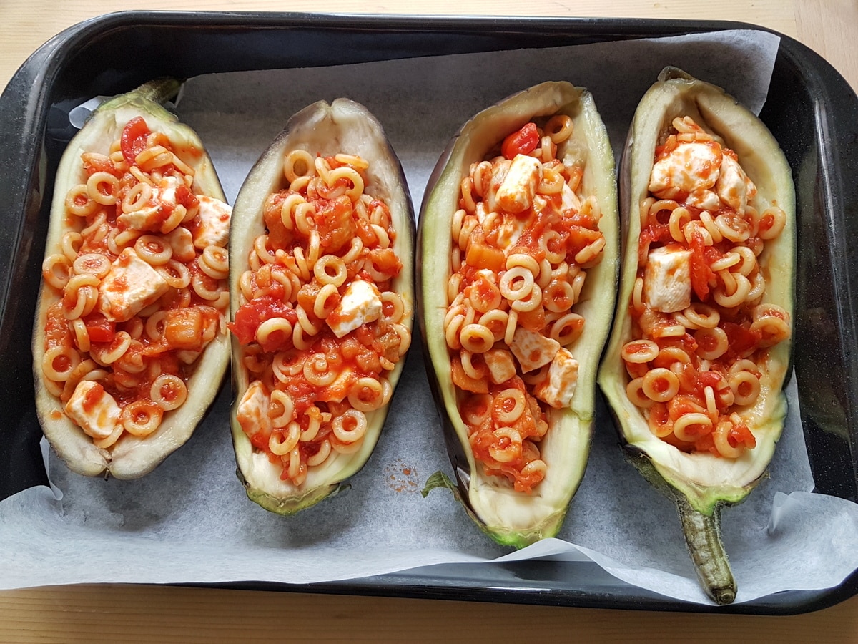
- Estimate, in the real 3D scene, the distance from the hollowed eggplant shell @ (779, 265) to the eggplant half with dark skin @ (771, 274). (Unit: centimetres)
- 0.5cm
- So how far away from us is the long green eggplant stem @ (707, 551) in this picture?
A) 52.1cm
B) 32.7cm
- B) 32.7cm
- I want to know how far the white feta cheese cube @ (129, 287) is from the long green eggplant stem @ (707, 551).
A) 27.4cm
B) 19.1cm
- A) 27.4cm
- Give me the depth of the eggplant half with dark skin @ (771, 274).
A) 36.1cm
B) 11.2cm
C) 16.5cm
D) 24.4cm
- A) 36.1cm
